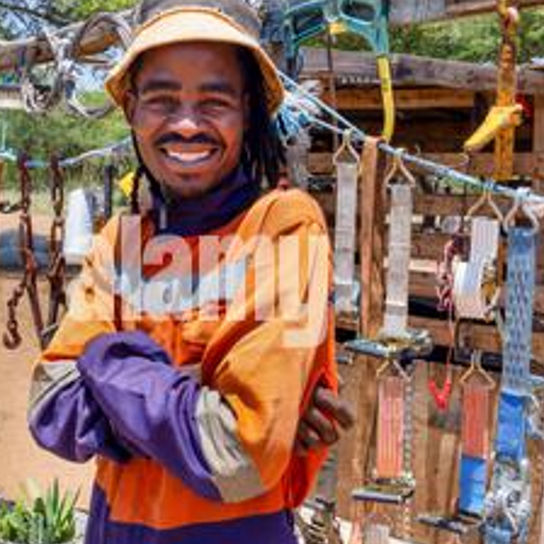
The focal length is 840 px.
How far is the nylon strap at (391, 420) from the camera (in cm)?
227.7
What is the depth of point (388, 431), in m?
2.29
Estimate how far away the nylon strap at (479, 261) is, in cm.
216.4
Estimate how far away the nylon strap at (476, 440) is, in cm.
224.4
